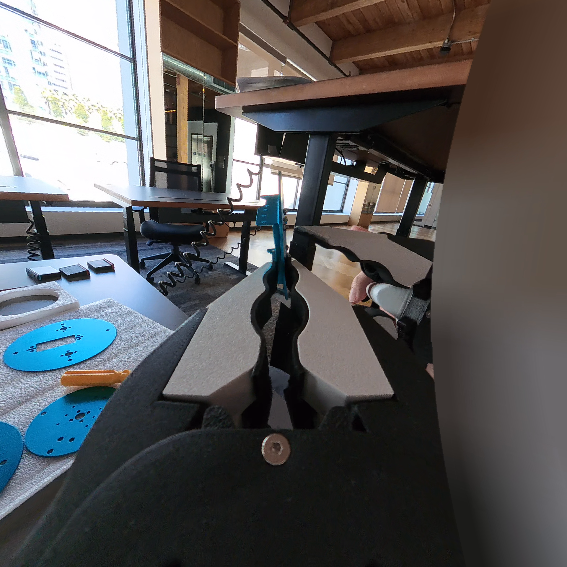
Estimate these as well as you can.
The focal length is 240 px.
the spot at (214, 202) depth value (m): 1.69
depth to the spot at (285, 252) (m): 0.13
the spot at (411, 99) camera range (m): 0.43
